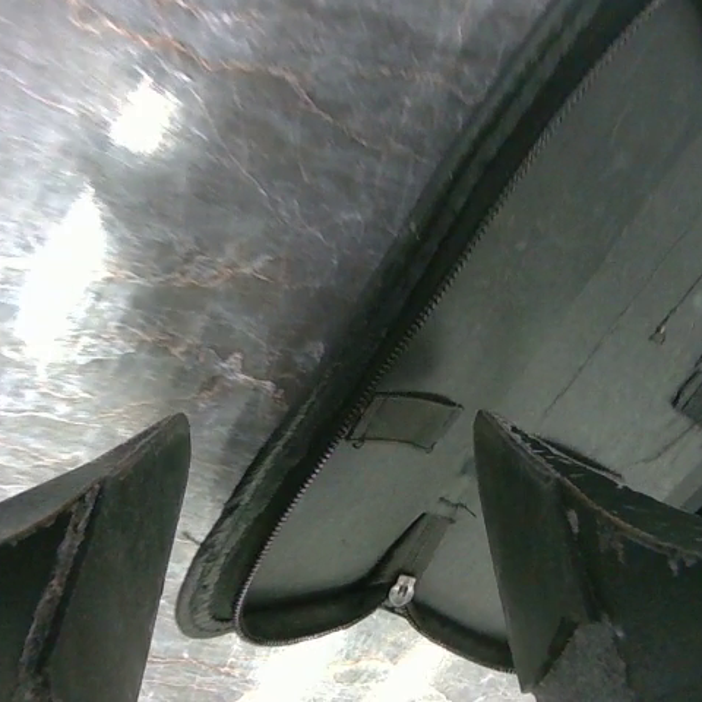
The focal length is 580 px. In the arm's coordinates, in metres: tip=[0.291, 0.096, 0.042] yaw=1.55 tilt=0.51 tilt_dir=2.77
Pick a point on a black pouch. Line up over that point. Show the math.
Black pouch: pixel (587, 281)
Going straight down, the gripper lands at: (331, 424)
Gap right in the image ≈ 0.087 m
Gap up in the image ≈ 0.026 m
Image right, in the arm's axes = (cos(yaw), sin(yaw)) = (cos(1.55), sin(1.55)) = (0.021, 1.000)
Image up, in the arm's axes = (-sin(yaw), cos(yaw)) = (-1.000, 0.021)
Move = gap right * image right + gap up * image up = 0.087 * (0.021, 1.000) + 0.026 * (-1.000, 0.021) = (-0.024, 0.088) m
Target = tip + move = (0.291, 0.096) + (-0.024, 0.088) = (0.267, 0.184) m
Length of the move = sqrt((-0.024)^2 + 0.088^2) = 0.091 m
Lined up before moving (within 0.02 m)? 0.091 >= 0.02, so no
